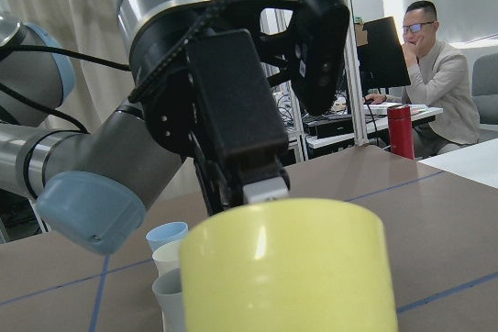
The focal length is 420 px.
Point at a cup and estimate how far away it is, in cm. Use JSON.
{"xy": [293, 325], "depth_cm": 10.8}
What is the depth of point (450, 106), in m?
2.306
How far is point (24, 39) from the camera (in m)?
0.461
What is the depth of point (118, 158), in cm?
34.2
